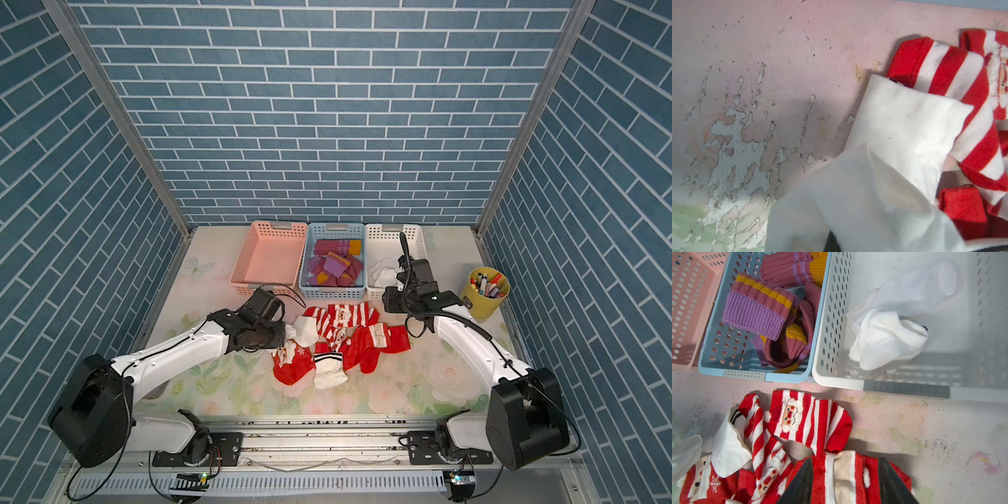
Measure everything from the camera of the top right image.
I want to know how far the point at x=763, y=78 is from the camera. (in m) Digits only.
0.137
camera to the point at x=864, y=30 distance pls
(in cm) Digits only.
15.0
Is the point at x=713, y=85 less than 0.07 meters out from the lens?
nope
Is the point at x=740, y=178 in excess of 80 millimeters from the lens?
yep
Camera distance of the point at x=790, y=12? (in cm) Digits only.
14.0
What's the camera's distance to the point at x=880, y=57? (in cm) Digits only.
15.2
